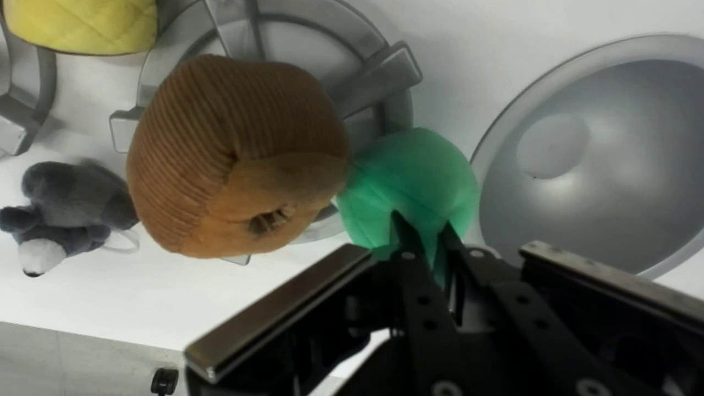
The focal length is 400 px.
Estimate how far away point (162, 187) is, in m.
0.126
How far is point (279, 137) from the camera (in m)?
0.124
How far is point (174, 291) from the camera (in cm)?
25.6
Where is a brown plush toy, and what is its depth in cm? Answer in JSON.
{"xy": [240, 147], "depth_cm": 11.9}
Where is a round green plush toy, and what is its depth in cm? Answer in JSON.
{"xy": [411, 177], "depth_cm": 15.5}
